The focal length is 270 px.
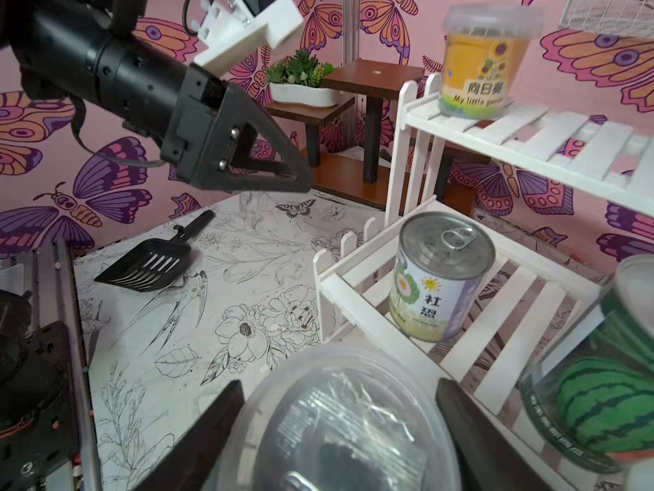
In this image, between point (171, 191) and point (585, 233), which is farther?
point (171, 191)

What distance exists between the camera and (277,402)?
0.300ft

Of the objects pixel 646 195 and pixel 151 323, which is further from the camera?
pixel 151 323

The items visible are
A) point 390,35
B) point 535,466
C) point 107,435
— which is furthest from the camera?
point 390,35

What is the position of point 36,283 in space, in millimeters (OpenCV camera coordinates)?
(-486, 60, 498)

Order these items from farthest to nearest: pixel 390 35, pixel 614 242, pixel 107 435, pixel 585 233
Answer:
1. pixel 390 35
2. pixel 585 233
3. pixel 614 242
4. pixel 107 435

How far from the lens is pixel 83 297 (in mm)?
479

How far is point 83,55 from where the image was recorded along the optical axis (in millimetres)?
188

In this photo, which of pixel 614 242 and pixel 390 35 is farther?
pixel 390 35

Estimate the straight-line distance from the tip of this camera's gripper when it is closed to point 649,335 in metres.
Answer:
0.143

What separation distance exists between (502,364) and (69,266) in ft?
2.234

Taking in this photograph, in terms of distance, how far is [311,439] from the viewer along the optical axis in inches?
3.46

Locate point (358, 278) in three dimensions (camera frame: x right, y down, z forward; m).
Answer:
(0.035, 0.033, 0.299)

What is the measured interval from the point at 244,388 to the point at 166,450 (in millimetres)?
93

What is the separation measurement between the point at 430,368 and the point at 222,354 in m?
0.290

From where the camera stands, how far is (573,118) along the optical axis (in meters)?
0.215

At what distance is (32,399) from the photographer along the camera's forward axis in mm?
335

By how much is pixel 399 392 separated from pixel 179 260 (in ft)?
1.656

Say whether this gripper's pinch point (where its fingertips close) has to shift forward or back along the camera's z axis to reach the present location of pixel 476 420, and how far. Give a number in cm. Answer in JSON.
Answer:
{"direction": "back", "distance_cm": 2.2}

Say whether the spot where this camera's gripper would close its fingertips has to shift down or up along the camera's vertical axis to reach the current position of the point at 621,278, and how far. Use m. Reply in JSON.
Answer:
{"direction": "up", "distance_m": 0.033}

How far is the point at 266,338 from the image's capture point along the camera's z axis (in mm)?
405

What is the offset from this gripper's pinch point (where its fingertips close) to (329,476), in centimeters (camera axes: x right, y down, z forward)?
(-0.6, 1.4, -1.3)

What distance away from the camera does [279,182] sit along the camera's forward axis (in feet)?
0.665

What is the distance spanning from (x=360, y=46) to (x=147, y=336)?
0.760 metres

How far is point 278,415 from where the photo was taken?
9.0 cm

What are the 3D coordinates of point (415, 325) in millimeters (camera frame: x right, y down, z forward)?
(78, 66, 239)

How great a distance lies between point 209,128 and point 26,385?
35.9 cm
